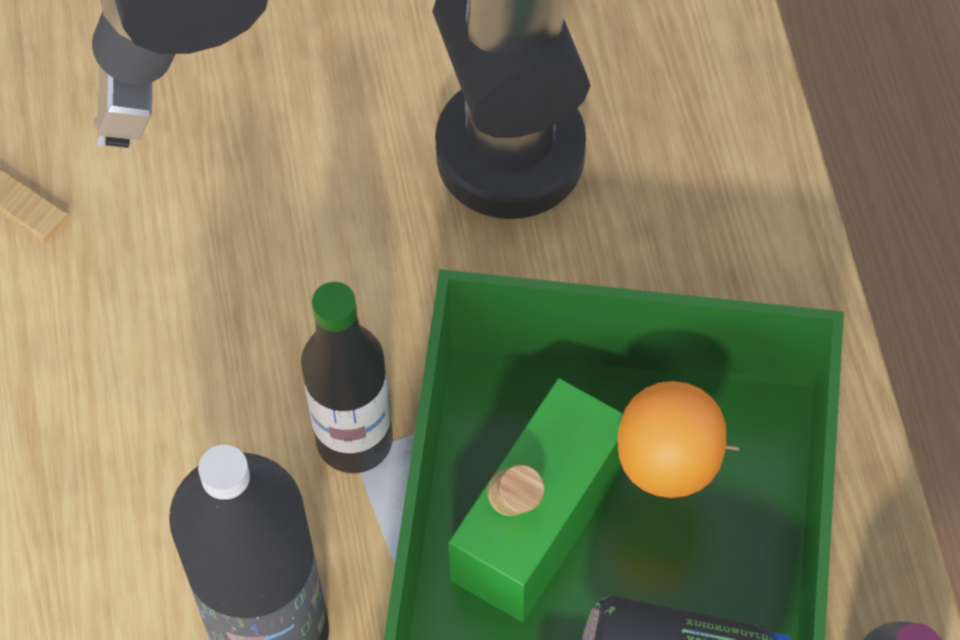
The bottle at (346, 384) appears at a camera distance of 5.2 ft.
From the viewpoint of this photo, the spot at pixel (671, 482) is 5.2 ft away.
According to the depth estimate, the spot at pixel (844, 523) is 5.6 ft from the camera.
